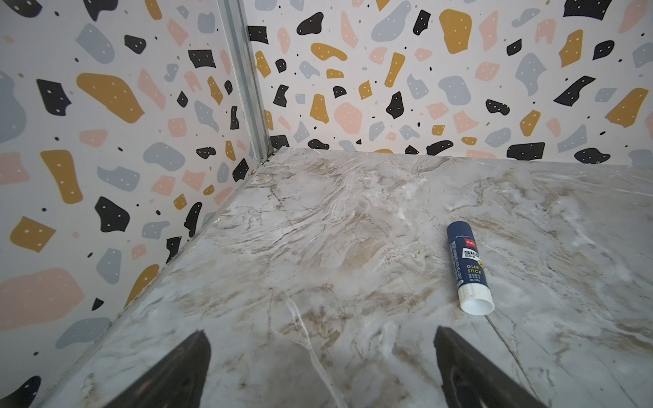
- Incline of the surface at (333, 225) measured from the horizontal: 0°
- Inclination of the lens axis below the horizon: 36°
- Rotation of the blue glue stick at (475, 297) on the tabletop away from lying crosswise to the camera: 79°
